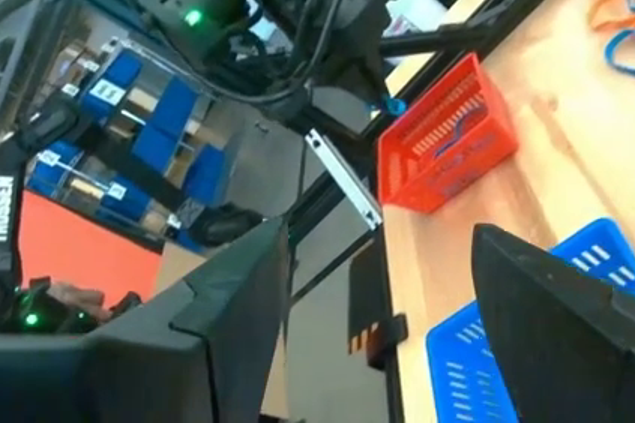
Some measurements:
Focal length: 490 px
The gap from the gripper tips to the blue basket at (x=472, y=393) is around 26.9 cm.
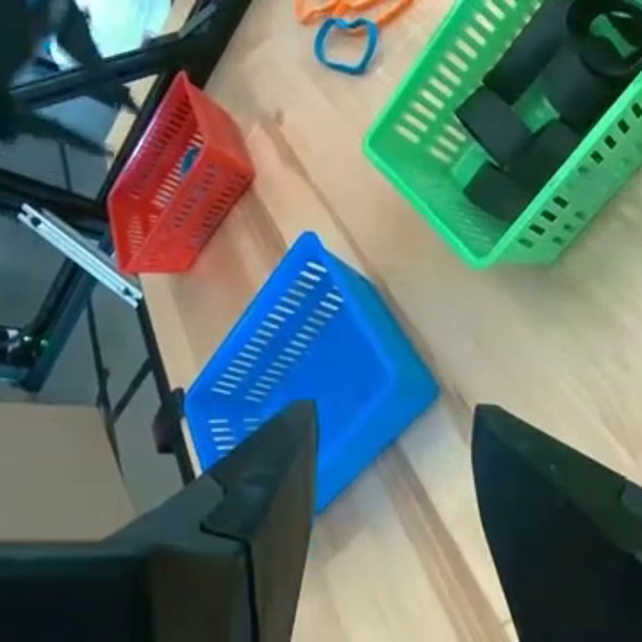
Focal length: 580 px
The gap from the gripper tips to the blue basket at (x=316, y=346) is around 26.6 cm.
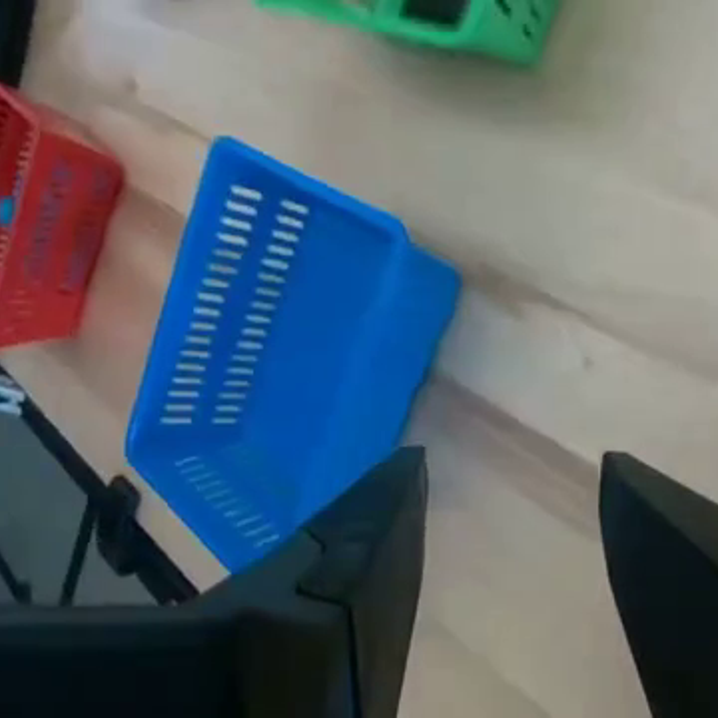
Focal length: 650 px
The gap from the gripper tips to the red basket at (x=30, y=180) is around 36.7 cm.
